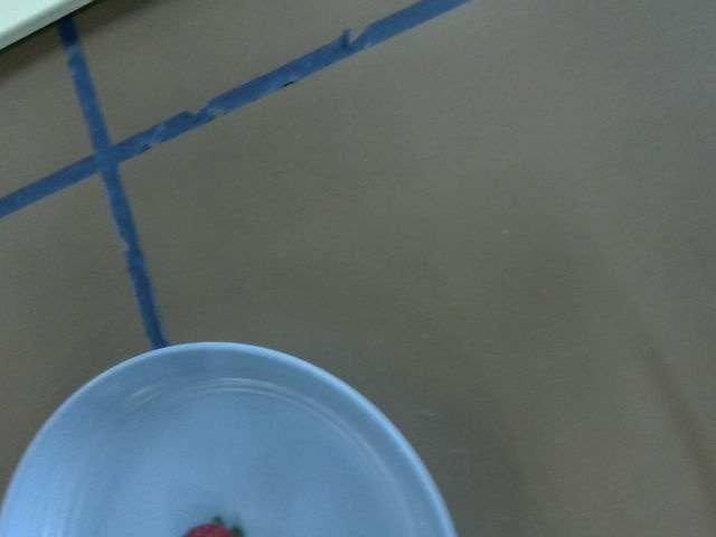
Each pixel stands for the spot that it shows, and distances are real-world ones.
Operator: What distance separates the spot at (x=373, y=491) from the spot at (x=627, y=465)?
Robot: 4.0 in.
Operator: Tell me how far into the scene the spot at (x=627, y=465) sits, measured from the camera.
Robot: 8.0 in.
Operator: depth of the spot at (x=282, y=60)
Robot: 9.6 in.
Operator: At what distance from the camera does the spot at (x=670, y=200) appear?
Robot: 8.2 in.
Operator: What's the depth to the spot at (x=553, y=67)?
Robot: 8.7 in.
